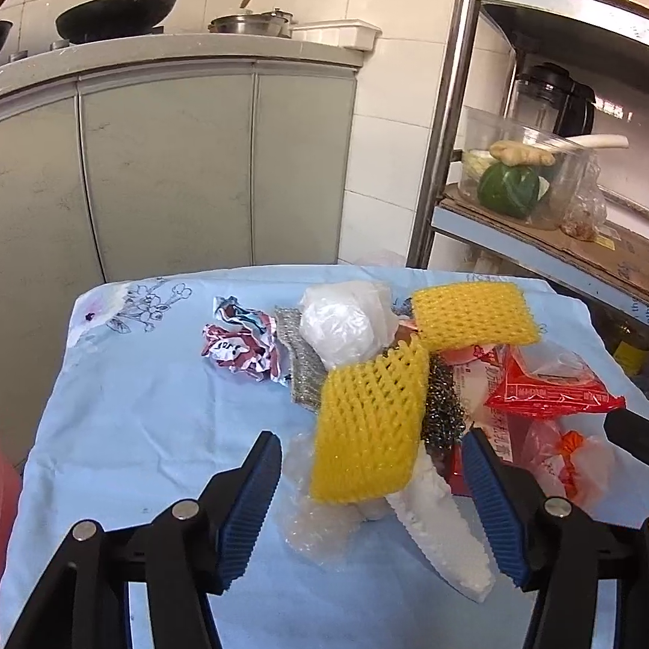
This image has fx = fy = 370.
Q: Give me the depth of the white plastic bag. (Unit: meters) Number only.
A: 0.206
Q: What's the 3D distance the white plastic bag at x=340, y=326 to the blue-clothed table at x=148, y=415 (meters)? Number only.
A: 0.148
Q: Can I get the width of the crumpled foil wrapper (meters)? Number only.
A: 0.043
